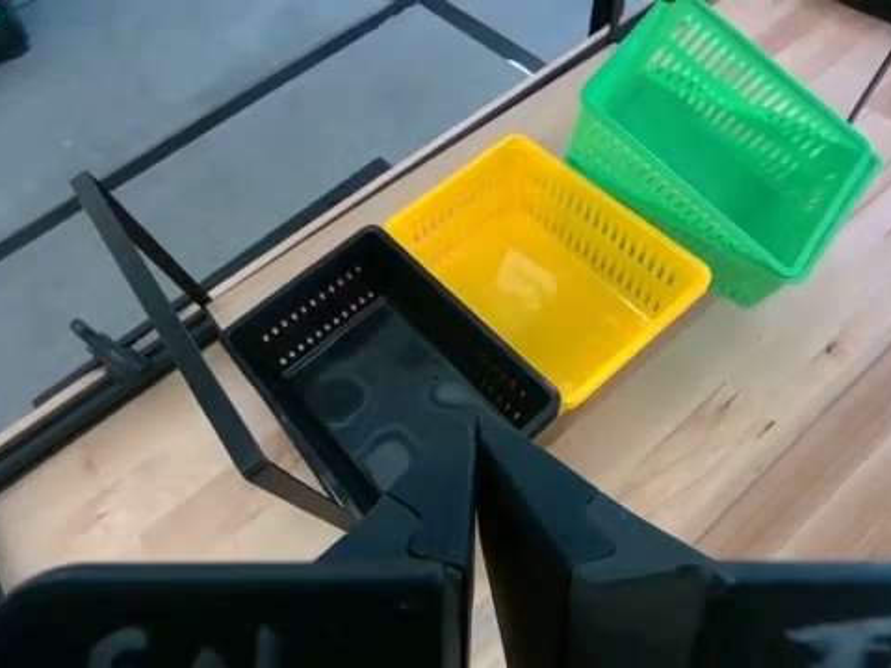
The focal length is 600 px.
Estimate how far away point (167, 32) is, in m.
2.183
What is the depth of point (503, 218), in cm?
44.9
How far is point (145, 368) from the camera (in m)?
0.446
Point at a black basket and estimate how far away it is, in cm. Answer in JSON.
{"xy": [372, 362], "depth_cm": 40.9}
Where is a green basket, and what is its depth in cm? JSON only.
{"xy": [724, 112], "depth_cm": 42.1}
